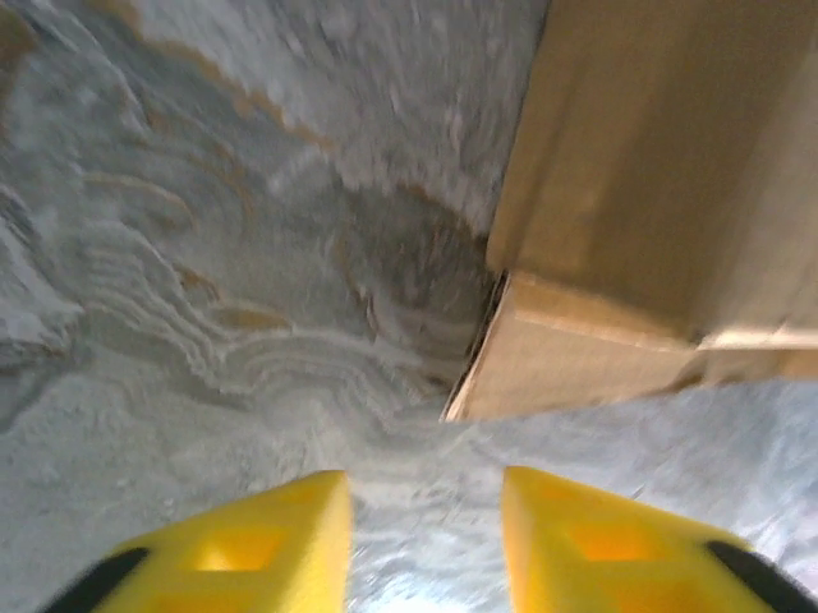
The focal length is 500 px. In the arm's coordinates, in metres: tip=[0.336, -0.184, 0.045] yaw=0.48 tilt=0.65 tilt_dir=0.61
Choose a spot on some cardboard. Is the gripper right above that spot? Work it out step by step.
Cardboard: pixel (655, 235)
Where the gripper would land: (339, 418)
Offset right in the picture ≈ 0.047 m
Offset up in the picture ≈ 0.044 m
Picture right, in the arm's axes = (cos(yaw), sin(yaw)) = (cos(0.48), sin(0.48)) = (0.887, 0.462)
Picture up, in the arm's axes = (-sin(yaw), cos(yaw)) = (-0.462, 0.887)
Move = offset right × picture right + offset up × picture up = 0.047 × (0.887, 0.462) + 0.044 × (-0.462, 0.887) = (0.021, 0.061) m
Target = tip + move = (0.336, -0.184) + (0.021, 0.061) = (0.357, -0.123) m
Distance to move = √(0.021² + 0.061²) = 0.065 m
Lined up (within 0.02 m)? 0.065 ≥ 0.02, so no
